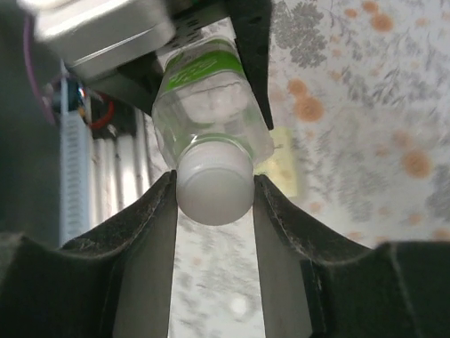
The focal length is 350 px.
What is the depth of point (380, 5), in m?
0.626
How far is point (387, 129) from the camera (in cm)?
52.6
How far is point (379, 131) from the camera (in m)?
0.525
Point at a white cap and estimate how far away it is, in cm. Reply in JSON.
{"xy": [215, 176], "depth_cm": 13.5}
